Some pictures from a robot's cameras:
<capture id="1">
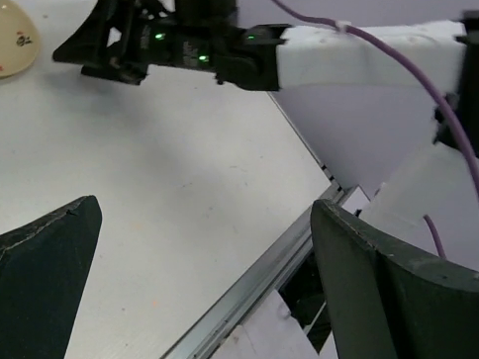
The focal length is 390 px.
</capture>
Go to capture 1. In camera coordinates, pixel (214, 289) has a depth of 532 millimetres.
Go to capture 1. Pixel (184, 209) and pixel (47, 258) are 456 millimetres apart.
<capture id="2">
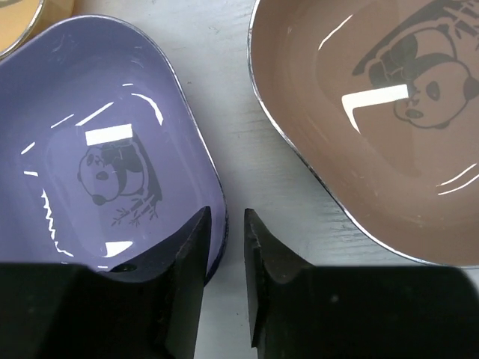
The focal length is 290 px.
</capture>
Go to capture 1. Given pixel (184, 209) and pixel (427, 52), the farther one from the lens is pixel (184, 209).
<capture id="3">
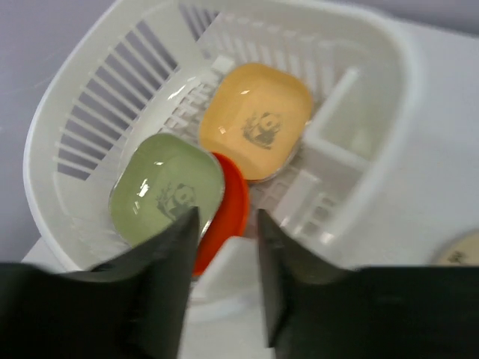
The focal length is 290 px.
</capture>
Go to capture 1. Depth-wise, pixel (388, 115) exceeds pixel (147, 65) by 287 millimetres.
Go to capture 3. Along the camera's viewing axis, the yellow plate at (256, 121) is 404 millimetres out.
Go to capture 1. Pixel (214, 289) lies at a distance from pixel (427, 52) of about 378 millimetres.
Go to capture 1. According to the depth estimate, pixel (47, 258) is 105 millimetres from the camera.
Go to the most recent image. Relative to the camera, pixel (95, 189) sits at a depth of 411 millimetres.
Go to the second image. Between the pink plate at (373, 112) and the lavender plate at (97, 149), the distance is 148 millimetres.
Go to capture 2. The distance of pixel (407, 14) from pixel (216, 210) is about 131 millimetres.
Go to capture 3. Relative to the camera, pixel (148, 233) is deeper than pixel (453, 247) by 62 millimetres.
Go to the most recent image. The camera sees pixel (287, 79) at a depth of 375 millimetres.
